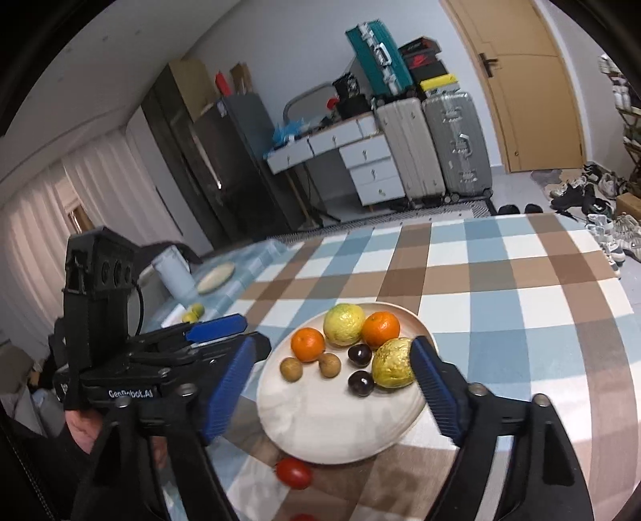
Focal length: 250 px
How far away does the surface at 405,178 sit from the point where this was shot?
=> Roughly 173 centimetres
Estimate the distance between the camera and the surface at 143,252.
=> Roughly 163 centimetres
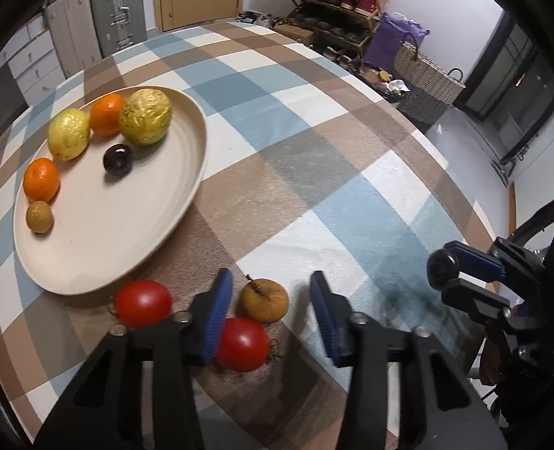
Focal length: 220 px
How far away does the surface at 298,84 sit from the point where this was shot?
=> Roughly 27 centimetres
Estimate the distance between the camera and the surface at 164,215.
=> Roughly 15 centimetres
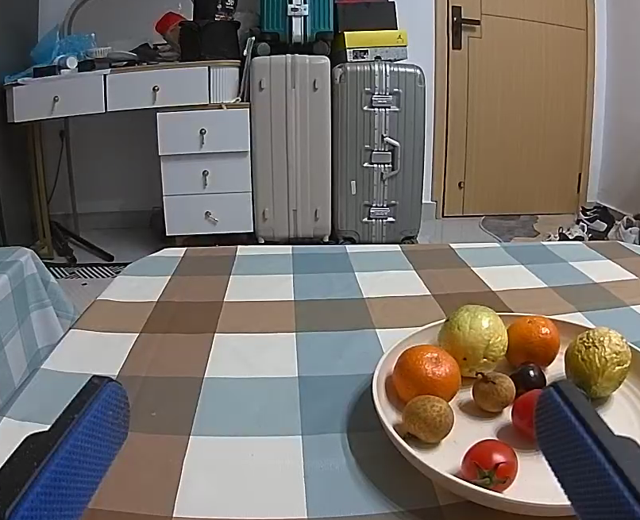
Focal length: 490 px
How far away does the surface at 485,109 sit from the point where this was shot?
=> Roughly 268 centimetres
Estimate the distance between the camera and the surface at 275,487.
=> Roughly 26 centimetres
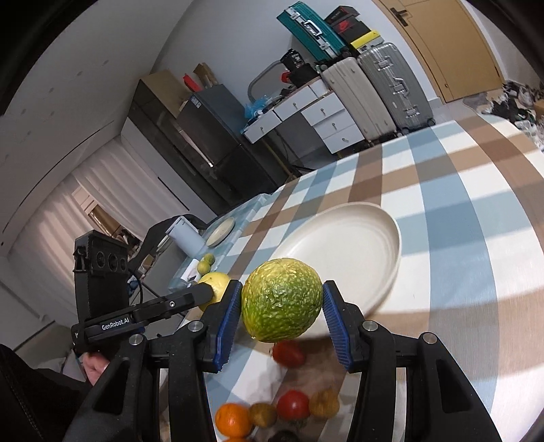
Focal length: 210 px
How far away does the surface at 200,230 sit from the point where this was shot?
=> Roughly 198 centimetres
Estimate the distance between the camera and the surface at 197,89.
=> Roughly 202 centimetres
